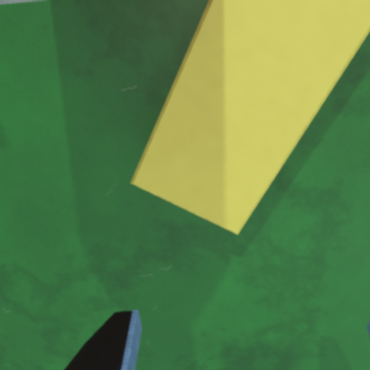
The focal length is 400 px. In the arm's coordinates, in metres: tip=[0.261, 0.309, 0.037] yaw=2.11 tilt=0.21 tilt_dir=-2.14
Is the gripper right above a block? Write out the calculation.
Block: at (247, 99)
Where the gripper would land: (258, 191)
Offset right in the image ≈ -0.005 m
Offset up in the image ≈ 0.048 m
Image right, in the arm's axes = (cos(yaw), sin(yaw)) = (cos(2.11), sin(2.11)) = (-0.513, 0.858)
Image up, in the arm's axes = (-sin(yaw), cos(yaw)) = (-0.858, -0.513)
Move = offset right × image right + offset up × image up = -0.005 × (-0.513, 0.858) + 0.048 × (-0.858, -0.513) = (-0.039, -0.029) m
Goal = tip + move = (0.261, 0.309) + (-0.039, -0.029) = (0.222, 0.280) m
Distance to move = √((-0.039)² + (-0.029)²) = 0.049 m
Lined up (within 0.02 m)? 0.049 ≥ 0.02, so no
